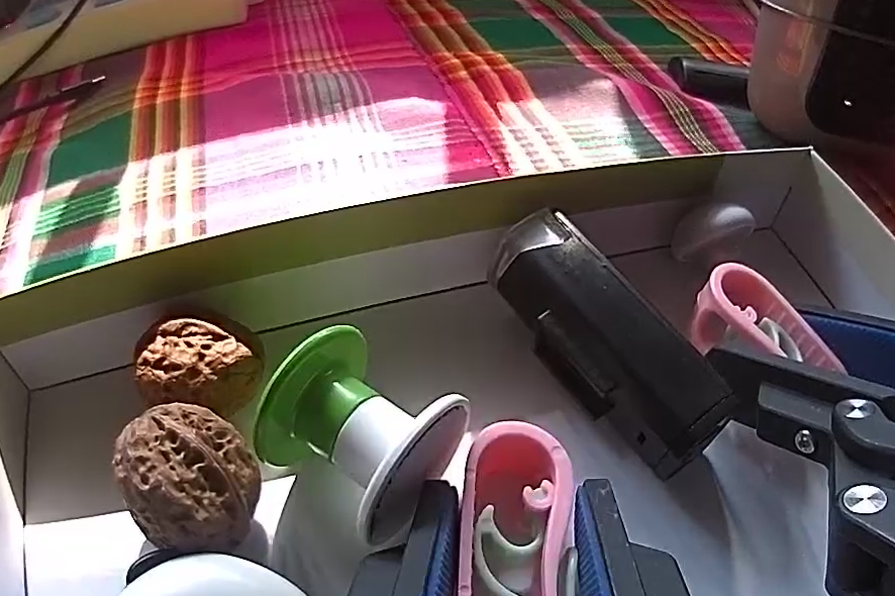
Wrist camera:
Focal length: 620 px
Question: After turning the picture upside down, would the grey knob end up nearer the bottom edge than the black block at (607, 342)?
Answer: yes

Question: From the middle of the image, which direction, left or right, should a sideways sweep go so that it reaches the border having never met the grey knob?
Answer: left

